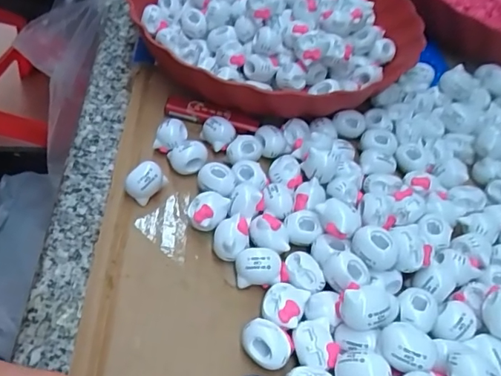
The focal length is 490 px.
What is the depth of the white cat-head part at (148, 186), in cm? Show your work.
Edges: (159, 165), (129, 195)
Real size: about 2.8 cm
Size in the image = sqrt((159 - 129)^2 + (195 - 165)^2) = 42 px
Distance from the camera = focal length * real size / size in the image = 490 * 2.8 / 42 = 32.7 cm
